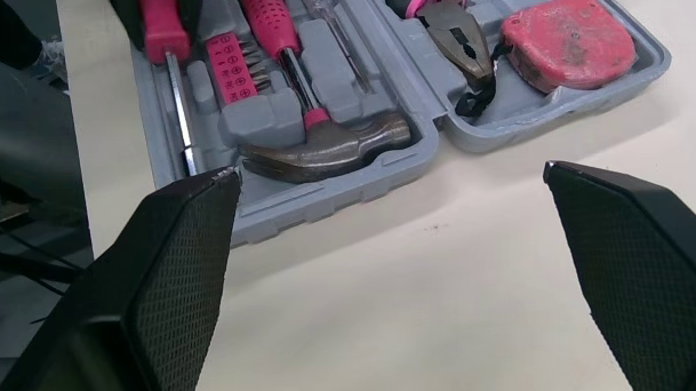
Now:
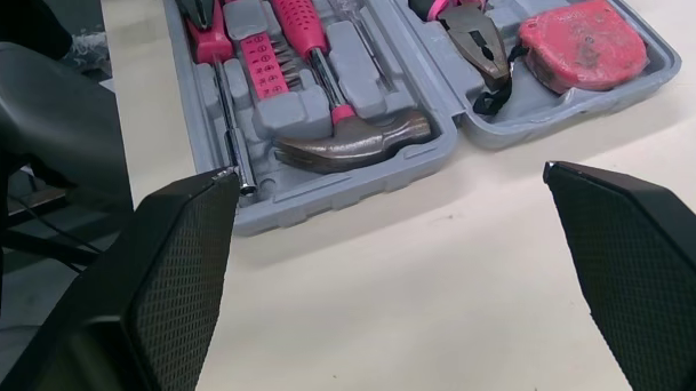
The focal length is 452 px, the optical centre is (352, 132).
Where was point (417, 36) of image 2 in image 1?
[395, 34]
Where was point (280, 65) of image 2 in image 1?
[248, 67]
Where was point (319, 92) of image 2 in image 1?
[290, 95]
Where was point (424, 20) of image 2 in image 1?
[402, 17]
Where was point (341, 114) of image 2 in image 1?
[314, 119]
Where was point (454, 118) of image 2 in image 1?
[435, 121]
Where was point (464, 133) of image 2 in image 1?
[446, 136]
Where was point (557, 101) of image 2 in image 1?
[543, 100]
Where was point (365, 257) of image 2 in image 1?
[341, 274]
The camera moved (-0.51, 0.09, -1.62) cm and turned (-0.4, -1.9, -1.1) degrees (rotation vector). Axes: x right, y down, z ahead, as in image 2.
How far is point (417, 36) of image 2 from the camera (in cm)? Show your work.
Same point in image 1: (395, 34)
Lens distortion: small
Without the rotation = (395, 34) rotated by (0.4, 1.9, 1.1) degrees = (412, 31)
Disparity in x = 412 − 417 = -5 px, too small to triangulate
Depth ≈ 25.5 cm
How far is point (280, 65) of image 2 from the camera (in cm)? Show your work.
Same point in image 1: (248, 67)
Lens distortion: small
Without the rotation = (248, 67) rotated by (0.4, 1.9, 1.1) degrees = (265, 62)
Disparity in x = 265 − 280 = -15 px
Pixels from centre = 265 − 352 = -87 px
Depth = (focal length × move right − pixels from centre × move ahead) ÷ disparity = (452 × (-0.51) − (-87) × (-1.62)) ÷ (-15) = (-230.52 − 140.94) ÷ (-15) = -371.46 ÷ (-15) = 24.8 cm
